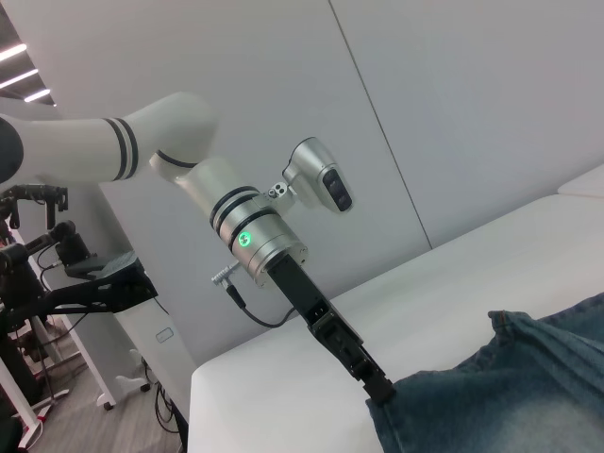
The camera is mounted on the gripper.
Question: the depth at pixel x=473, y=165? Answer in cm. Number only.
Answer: 87.6

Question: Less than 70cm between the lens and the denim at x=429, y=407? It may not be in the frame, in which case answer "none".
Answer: yes

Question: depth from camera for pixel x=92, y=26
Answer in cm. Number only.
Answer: 75.9

